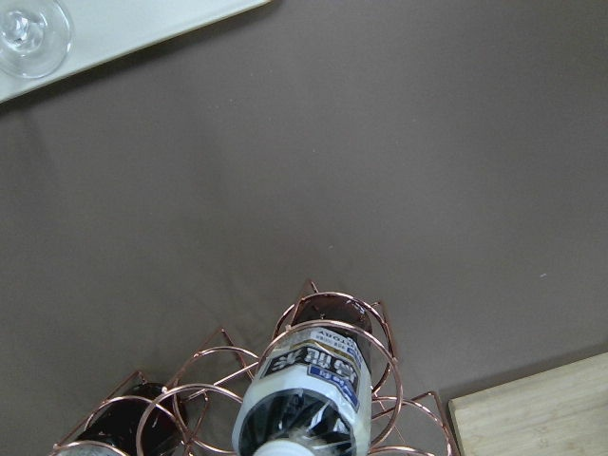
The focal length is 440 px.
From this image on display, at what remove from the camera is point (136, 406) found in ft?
1.053

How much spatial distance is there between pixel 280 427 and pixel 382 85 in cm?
28.1

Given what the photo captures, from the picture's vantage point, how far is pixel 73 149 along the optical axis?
361 mm

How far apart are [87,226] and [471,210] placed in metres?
0.328

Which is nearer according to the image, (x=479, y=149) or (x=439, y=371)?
(x=479, y=149)

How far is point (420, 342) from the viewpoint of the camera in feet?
1.298

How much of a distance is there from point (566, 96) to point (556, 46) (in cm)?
4.3

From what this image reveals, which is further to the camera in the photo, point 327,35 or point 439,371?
point 439,371

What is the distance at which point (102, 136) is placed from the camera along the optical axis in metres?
0.361

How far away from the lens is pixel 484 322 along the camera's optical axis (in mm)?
396

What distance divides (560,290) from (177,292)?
1.120 ft

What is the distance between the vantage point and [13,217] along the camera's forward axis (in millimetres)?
367

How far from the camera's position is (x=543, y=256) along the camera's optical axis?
390mm

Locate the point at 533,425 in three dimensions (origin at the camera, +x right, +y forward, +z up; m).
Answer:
(0.206, 0.395, -0.179)

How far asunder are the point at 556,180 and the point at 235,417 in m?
0.353

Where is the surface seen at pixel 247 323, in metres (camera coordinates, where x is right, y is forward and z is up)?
(-0.051, 0.387, -0.085)

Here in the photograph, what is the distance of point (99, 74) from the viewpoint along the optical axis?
355 mm

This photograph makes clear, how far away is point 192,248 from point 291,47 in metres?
0.186

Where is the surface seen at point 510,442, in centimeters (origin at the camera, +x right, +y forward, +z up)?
(18.6, 39.6, -19.5)

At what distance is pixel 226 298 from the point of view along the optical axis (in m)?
0.383
